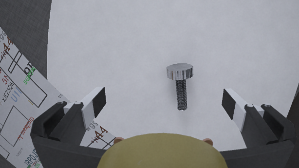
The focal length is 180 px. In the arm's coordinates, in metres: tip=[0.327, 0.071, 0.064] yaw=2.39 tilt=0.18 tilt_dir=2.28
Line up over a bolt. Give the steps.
Bolt: at (180, 74)
Spot straight below the gripper: (156, 78)
Error right in the picture ≈ 0.021 m
Error up in the picture ≈ 0.013 m
Picture right, in the arm's axes = (cos(yaw), sin(yaw)) = (cos(2.39), sin(2.39)) = (-0.731, 0.683)
Picture up, in the arm's axes = (-sin(yaw), cos(yaw)) = (-0.683, -0.731)
Move = error right × picture right + error up × picture up = 0.021 × (-0.731, 0.683) + 0.013 × (-0.683, -0.731) = (-0.024, 0.005) m
Goal = tip + move = (0.327, 0.071) + (-0.024, 0.005) = (0.303, 0.076) m
Length of the move = √((-0.024)² + 0.005²) = 0.025 m
Lined up already (within 0.02 m)? 0.025 ≥ 0.02, so no
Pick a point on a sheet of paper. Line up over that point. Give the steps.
Sheet of paper: at (18, 109)
Spot straight below the gripper: (156, 78)
Error right in the picture ≈ -0.193 m
Error up in the picture ≈ -0.042 m
Picture right, in the arm's axes = (cos(yaw), sin(yaw)) = (cos(2.39), sin(2.39)) = (-0.731, 0.683)
Picture up, in the arm's axes = (-sin(yaw), cos(yaw)) = (-0.683, -0.731)
Move = error right × picture right + error up × picture up = -0.193 × (-0.731, 0.683) + (-0.042) × (-0.683, -0.731) = (0.170, -0.101) m
Goal = tip + move = (0.327, 0.071) + (0.170, -0.101) = (0.497, -0.030) m
Length of the move = √(0.170² + (-0.101)²) = 0.198 m
Lined up already (within 0.02 m)? 0.198 ≥ 0.02, so no
